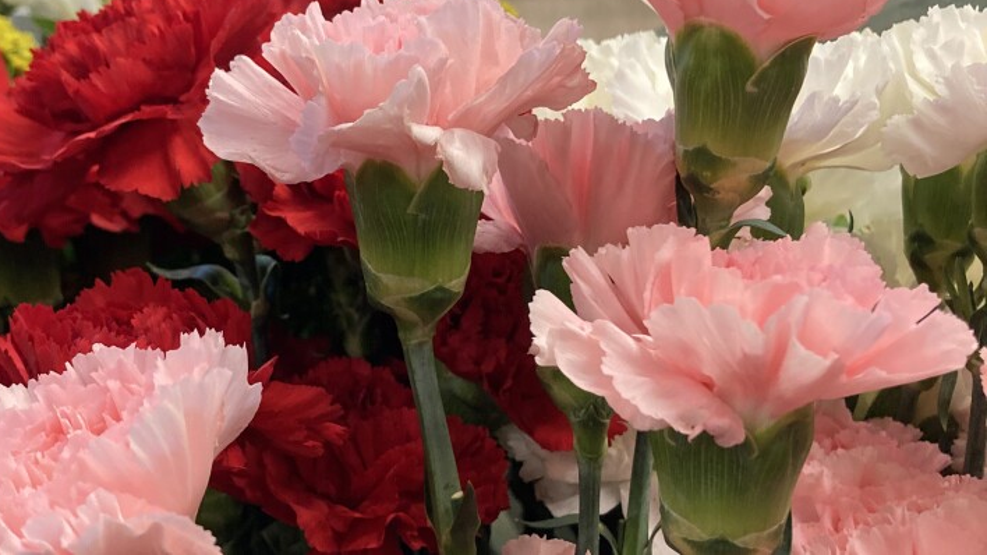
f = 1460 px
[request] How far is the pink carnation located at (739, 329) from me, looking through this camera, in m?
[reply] 0.197 m
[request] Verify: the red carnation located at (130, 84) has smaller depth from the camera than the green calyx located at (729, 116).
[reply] no
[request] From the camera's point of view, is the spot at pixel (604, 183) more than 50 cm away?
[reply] no
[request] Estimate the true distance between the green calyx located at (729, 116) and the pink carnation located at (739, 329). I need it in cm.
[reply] 4.1 cm
